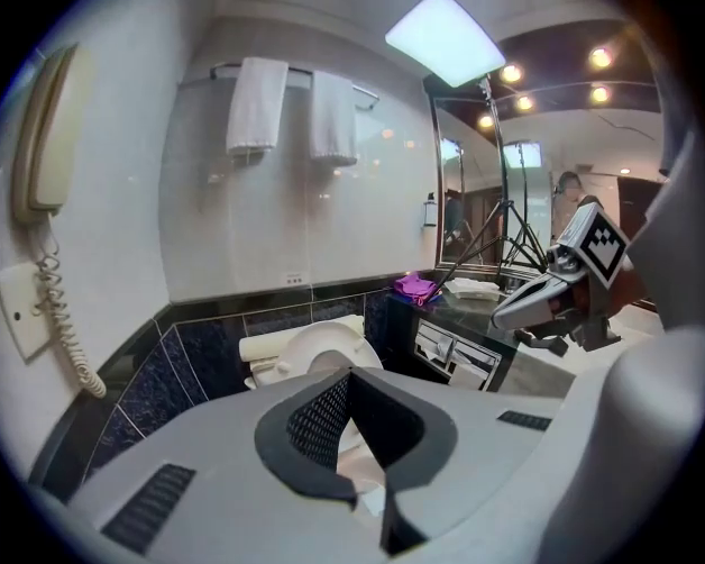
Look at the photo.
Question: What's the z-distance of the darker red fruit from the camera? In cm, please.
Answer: Darker red fruit not visible.

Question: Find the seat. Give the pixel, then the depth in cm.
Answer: (319, 352), 41.4 centimetres

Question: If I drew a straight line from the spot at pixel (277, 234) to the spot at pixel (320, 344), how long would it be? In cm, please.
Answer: 35.1

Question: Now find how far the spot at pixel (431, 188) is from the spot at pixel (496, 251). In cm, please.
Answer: 47.4

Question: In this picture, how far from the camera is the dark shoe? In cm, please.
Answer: Not in view.

